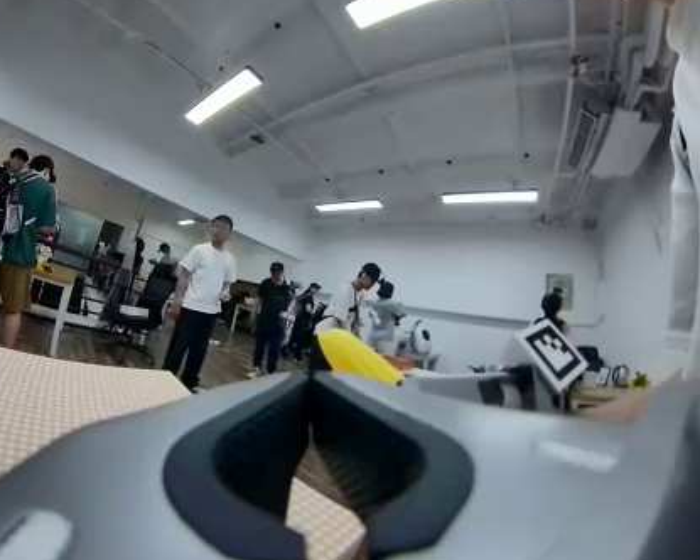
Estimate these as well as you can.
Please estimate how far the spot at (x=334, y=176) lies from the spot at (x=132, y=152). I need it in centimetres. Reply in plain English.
Between the spot at (x=334, y=176) and the spot at (x=132, y=152), the distance is 316.8 cm.
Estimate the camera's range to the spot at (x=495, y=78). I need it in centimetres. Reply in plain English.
The spot at (x=495, y=78) lies at roughly 185.4 cm from the camera.
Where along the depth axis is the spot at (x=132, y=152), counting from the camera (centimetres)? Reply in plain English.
The spot at (x=132, y=152) is at a depth of 238.8 cm.
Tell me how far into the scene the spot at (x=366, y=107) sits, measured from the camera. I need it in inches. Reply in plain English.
The estimated depth of the spot at (x=366, y=107) from the camera is 96.8 in.
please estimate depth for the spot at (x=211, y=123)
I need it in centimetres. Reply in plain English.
The camera is separated from the spot at (x=211, y=123) by 302.6 cm.
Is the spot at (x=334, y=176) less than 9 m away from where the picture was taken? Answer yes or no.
Yes
